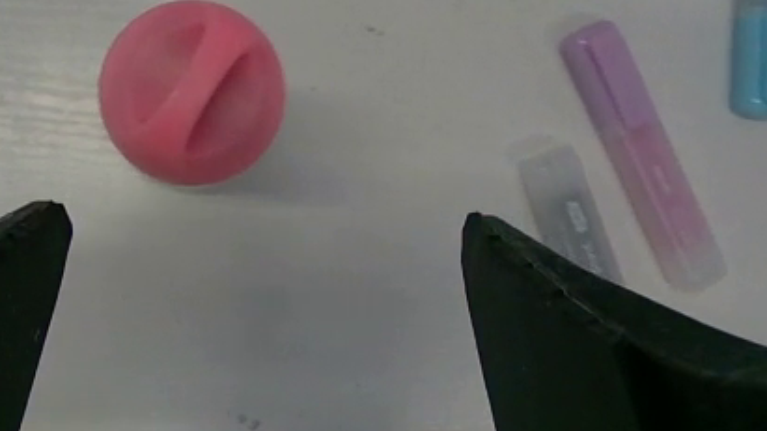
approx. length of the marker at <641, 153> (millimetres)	123
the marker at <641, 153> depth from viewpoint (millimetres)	307
